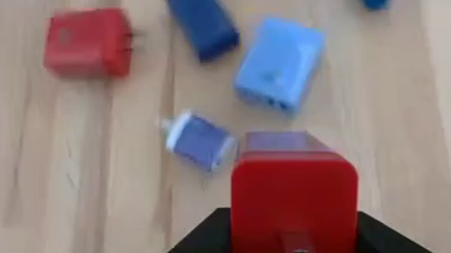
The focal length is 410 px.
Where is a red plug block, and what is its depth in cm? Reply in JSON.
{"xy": [89, 38], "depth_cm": 28.2}
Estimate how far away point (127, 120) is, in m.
0.292
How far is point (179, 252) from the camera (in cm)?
7.7
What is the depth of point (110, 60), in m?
0.286
